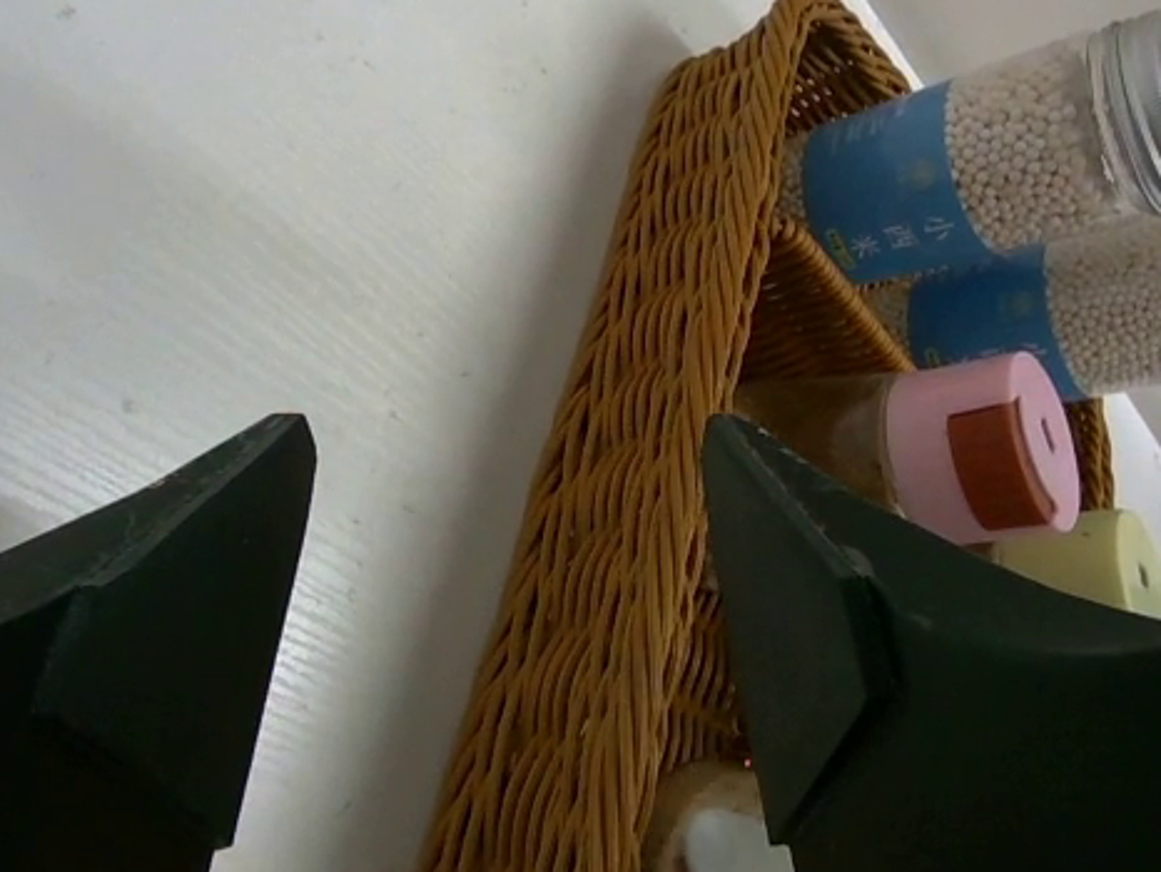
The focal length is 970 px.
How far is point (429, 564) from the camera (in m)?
0.244
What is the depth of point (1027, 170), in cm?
28.2
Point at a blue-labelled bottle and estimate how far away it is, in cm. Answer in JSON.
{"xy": [1082, 133], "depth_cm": 27.0}
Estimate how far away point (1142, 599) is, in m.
0.271
